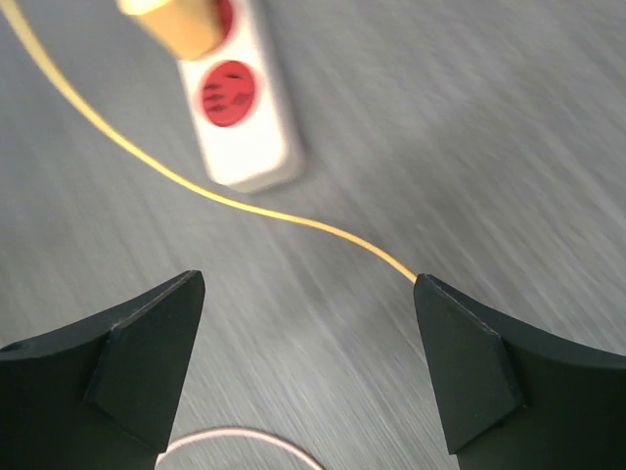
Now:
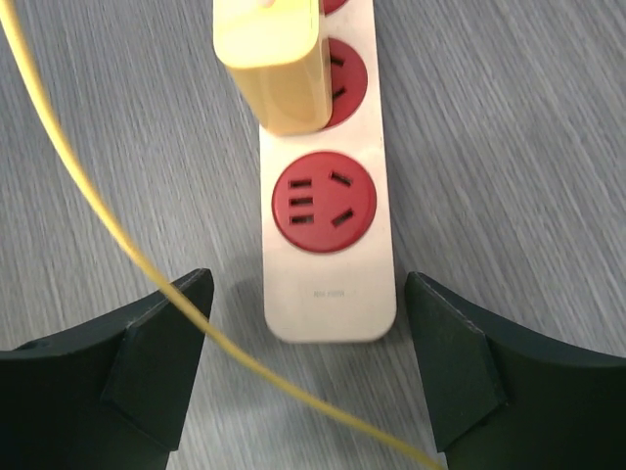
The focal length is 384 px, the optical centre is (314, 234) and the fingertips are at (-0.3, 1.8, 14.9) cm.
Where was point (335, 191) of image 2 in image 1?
[232, 84]
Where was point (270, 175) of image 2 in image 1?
[192, 88]
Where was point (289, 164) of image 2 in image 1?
[201, 76]
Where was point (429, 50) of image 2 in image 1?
out of view
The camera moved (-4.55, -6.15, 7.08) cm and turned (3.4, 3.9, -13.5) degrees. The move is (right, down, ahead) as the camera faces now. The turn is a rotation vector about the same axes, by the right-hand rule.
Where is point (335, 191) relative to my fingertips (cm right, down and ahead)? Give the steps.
Match in image 1: (232, 84)
Lens distortion: small
Corrected for the turn = (232, 84) rotated by (-3.4, -3.9, 13.5) degrees = (241, 90)
Shift in y = 90 − 191 = -101 px
Pixels from centre = 90 − 234 = -144 px
Depth = (focal length × move down − pixels from centre × move ahead) ÷ shift = (384 × (-6.15) − (-144) × 7.08) ÷ (-101) = (-2361.6 − (-1019.52)) ÷ (-101) = -1342.08 ÷ (-101) = 13.3 cm
Right of the camera = (x − centre x) × depth ÷ focal length = (335 − 314) × 13.3 ÷ 384 = 0.7 cm
Down from the camera = (y − centre y) × depth ÷ focal length = (191 − 234) × 13.3 ÷ 384 = -1.5 cm
Offset = (right, down, depth) − fingertips = (0.7, -1.5, 13.3) − (-0.3, 1.8, 14.9) = (1.0, -3.3, -1.6) cm
Would the fingertips close on that exact spot? no
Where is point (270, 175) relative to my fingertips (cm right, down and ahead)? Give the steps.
Match in image 1: (192, 88)
Lens distortion: small
Corrected for the turn = (192, 88) rotated by (-3.4, -3.9, 13.5) degrees = (201, 83)
Shift in y = 83 − 175 = -92 px
Pixels from centre = 83 − 234 = -151 px
Depth = (focal length × move down − pixels from centre × move ahead) ÷ shift = (384 × (-6.15) − (-151) × 7.08) ÷ (-92) = (-2361.6 − (-1069.08)) ÷ (-92) = -1292.52 ÷ (-92) = 14.0 cm
Right of the camera = (x − centre x) × depth ÷ focal length = (270 − 314) × 14.0 ÷ 384 = -1.6 cm
Down from the camera = (y − centre y) × depth ÷ focal length = (175 − 234) × 14.0 ÷ 384 = -2.2 cm
Offset = (right, down, depth) − fingertips = (-1.6, -2.2, 14.0) − (-0.3, 1.8, 14.9) = (-1.3, -4.0, -0.9) cm
Would the fingertips close on that exact spot? no
